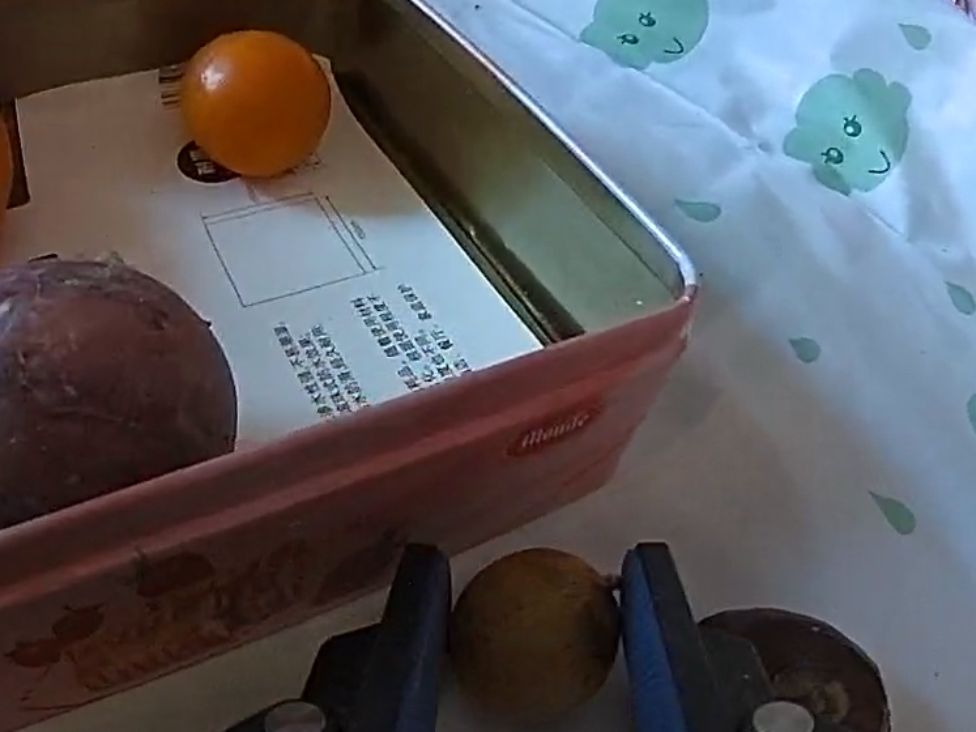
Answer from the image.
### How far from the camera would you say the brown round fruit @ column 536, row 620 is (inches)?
Approx. 4.4 inches.

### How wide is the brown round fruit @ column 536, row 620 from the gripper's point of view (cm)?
Approx. 2.5 centimeters.

